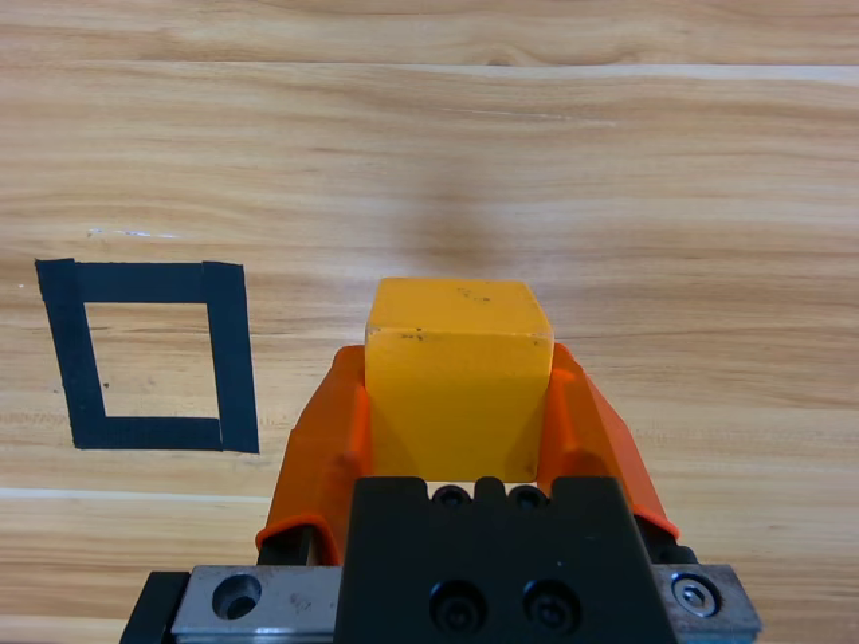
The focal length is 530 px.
- If the robot grabbed the yellow cube located at (x=458, y=348) when it meant to grab the black tape square, did it err to the left or right?
- Right.
- Comparing closeness to the camera, which of these claims is accurate: the yellow cube located at (x=458, y=348) is nearer or the black tape square is nearer?
- The yellow cube is nearer.
- Is the claim 'the yellow cube located at (x=458, y=348) is nearer the camera than the black tape square' false?
- No.
- If a cover slid in from the right edge of the image, would the black tape square be hidden before or after the yellow cube located at (x=458, y=348)?
- After.
